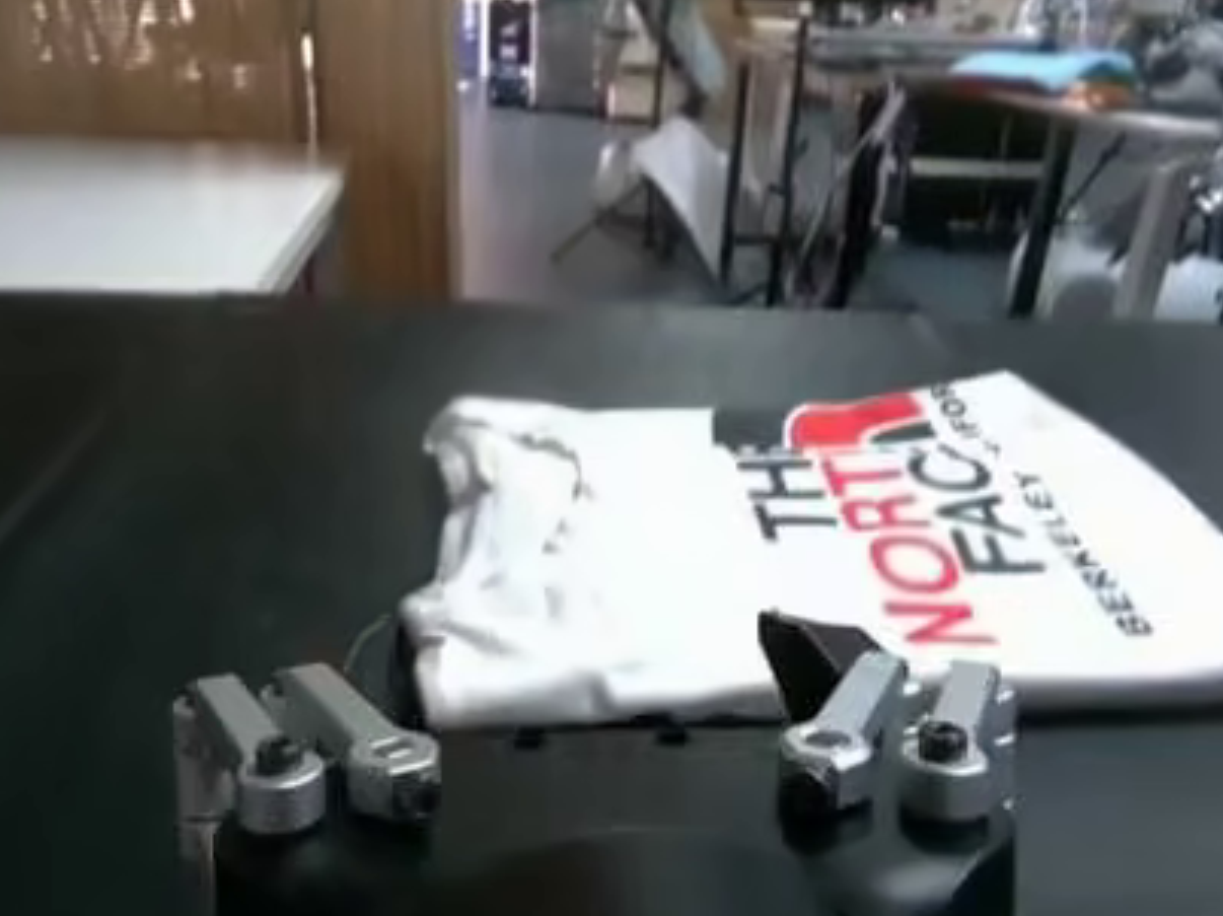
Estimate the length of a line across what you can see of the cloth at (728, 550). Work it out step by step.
Actual span ≈ 33.2 cm
Edges: (440, 560), (1219, 535)
Span in the image = √((1219 − 440)² + (560 − 535)²) = 779 px
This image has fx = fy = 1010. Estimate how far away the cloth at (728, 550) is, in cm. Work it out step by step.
Depth = focal length × actual span ÷ span in the image = 1010 × 33.2 ÷ 779 = 43.0 cm
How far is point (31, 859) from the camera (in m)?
0.297
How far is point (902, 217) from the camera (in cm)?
397.9
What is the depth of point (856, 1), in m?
2.191
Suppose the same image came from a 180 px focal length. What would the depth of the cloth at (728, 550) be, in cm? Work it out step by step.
Depth = focal length × actual span ÷ span in the image = 180 × 33.2 ÷ 779 = 7.7 cm
